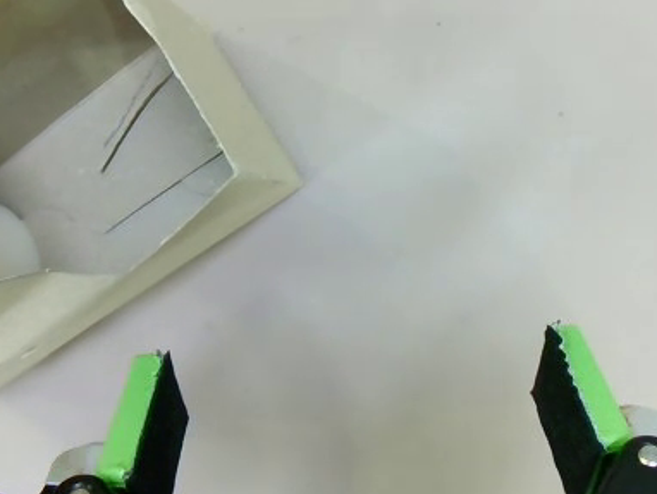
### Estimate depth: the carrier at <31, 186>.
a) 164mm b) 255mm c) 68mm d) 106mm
b)

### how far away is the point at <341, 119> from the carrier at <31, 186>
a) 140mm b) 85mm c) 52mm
a)

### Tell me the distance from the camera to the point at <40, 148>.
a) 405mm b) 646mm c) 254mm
c)

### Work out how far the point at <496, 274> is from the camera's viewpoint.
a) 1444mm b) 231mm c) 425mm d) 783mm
b)

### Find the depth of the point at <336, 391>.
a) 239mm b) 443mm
a)

